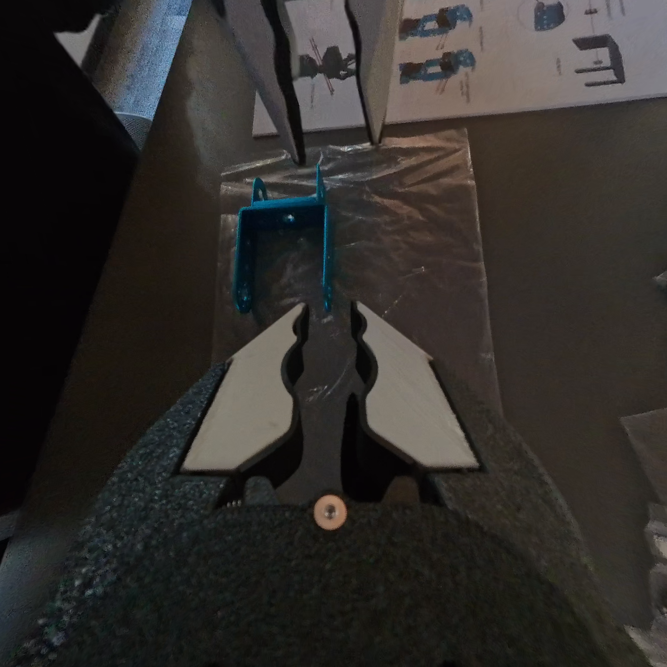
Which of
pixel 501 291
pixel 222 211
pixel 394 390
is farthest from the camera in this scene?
pixel 222 211

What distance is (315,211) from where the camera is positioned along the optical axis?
0.574 ft

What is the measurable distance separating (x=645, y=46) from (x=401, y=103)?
0.159 m

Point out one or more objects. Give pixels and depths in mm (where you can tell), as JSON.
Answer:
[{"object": "clear plastic sheet", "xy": [397, 234]}, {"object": "white instruction sheet", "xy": [505, 54], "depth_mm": 197}, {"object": "blue U-shaped metal bracket", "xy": [288, 207], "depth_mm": 172}]

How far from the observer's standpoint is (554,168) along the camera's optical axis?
0.179 m

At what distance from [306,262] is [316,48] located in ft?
0.587

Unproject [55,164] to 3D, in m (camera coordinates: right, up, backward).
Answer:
(-0.201, 0.122, -0.202)

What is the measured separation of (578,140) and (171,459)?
27.4cm

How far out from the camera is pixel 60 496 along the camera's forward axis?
0.183 meters

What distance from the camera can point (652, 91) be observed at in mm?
179

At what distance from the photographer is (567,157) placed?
179 millimetres

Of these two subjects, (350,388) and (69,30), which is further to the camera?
(69,30)

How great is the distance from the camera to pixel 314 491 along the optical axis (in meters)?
0.163

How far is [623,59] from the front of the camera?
18.5cm

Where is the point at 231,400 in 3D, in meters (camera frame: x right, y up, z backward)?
(-0.029, -0.019, -0.079)

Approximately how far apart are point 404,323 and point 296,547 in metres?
0.143

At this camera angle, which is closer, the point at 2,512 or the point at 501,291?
the point at 501,291

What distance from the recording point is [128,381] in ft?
0.628
